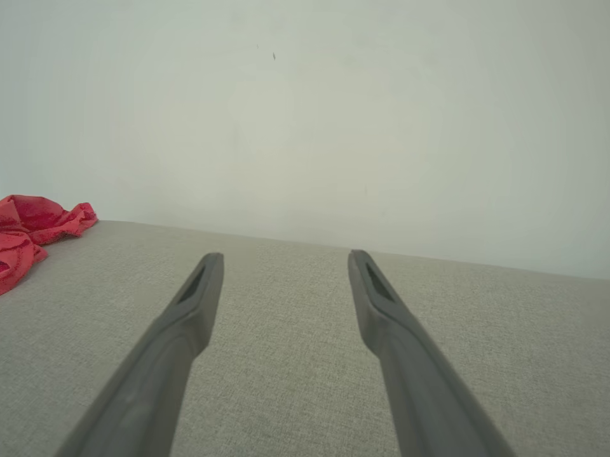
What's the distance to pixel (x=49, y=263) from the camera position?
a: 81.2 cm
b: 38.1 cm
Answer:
b
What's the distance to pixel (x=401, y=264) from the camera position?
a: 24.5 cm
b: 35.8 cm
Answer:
b
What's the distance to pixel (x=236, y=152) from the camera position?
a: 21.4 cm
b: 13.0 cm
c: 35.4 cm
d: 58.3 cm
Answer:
d
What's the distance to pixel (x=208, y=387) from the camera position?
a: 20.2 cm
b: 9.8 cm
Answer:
a
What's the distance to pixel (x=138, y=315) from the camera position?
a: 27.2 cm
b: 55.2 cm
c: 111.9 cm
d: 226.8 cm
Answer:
a
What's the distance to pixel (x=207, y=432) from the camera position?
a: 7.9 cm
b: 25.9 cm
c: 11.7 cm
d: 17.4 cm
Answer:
d
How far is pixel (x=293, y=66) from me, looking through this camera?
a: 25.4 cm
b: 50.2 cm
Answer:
b
